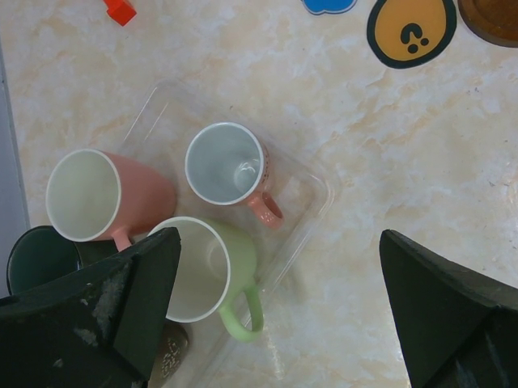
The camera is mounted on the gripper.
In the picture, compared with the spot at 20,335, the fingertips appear higher.
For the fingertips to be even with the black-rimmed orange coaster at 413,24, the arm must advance 26 centimetres.
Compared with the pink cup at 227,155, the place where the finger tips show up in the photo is lower.
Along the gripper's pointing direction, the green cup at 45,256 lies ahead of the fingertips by 10 centimetres.
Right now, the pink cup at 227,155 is 21 centimetres from the gripper tips.
